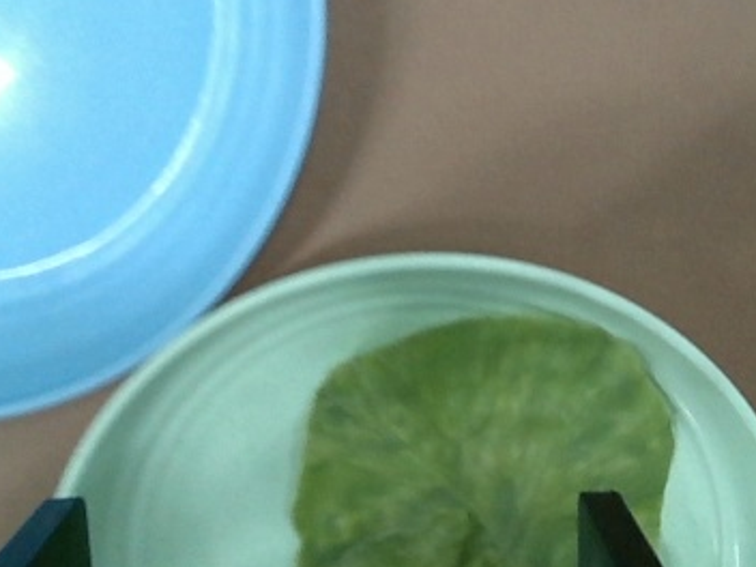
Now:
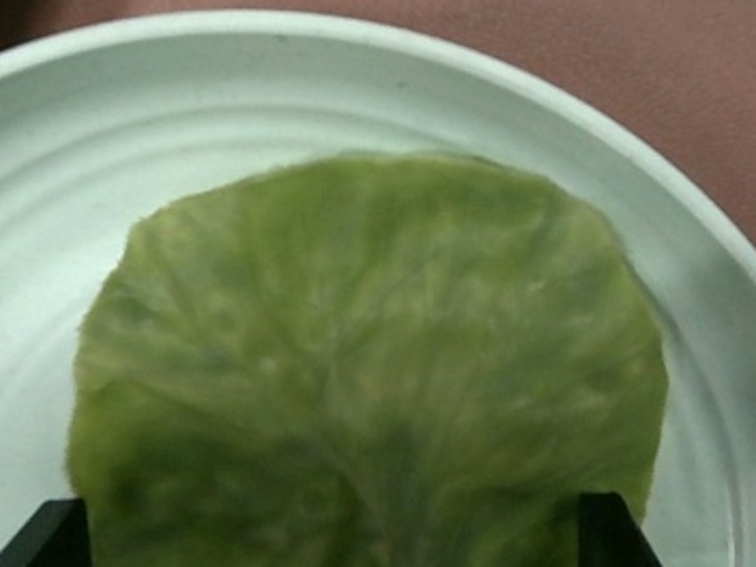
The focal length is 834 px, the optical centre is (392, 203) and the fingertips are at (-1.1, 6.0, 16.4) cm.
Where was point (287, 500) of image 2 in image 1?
[433, 526]
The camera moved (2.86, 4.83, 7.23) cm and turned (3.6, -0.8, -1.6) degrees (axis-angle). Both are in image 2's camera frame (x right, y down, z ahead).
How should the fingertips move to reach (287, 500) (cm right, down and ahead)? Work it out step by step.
In image 1: (433, 526)
Lens distortion: small
With the camera's turn undone = (433, 526) rotated by (-3.6, 0.8, 1.6) degrees = (436, 589)
Disparity in x = 436 - 287 = 149 px
Pixels from centre = 436 - 392 = 44 px
Depth = (focal length * move right - pixels from centre * move ahead) / disparity = (834 * 2.86 - 44 * 7.23) / 149 = (2385.24 - 318.12) / 149 = 2067.12 / 149 = 13.9 cm
Right of the camera = (x - centre x) * depth / focal length = (287 - 392) * 13.9 / 834 = -1.8 cm
Down from the camera = (y - centre y) * depth / focal length = (500 - 203) * 13.9 / 834 = 5.0 cm
From the fingertips = (right, down, depth) - fingertips = (-1.8, 5.0, 13.9) - (-1.1, 6.0, 16.4) = (-0.7, -1.0, -2.5) cm
Between the fingers? maybe
